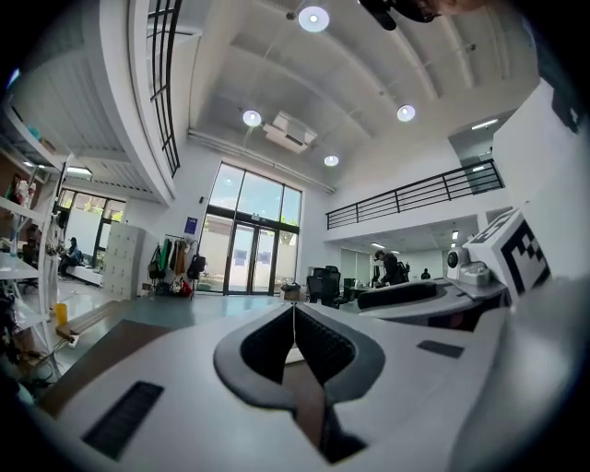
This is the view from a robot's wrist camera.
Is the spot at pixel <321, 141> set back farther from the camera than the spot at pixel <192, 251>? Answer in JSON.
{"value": true}

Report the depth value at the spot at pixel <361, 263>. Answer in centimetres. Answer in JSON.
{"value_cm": 742}

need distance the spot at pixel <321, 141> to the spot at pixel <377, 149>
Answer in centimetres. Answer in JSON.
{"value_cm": 223}

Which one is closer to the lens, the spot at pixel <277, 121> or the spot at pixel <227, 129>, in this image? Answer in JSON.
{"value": "spot at pixel <277, 121>"}

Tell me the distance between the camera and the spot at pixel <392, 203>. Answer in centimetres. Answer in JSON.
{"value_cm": 387}

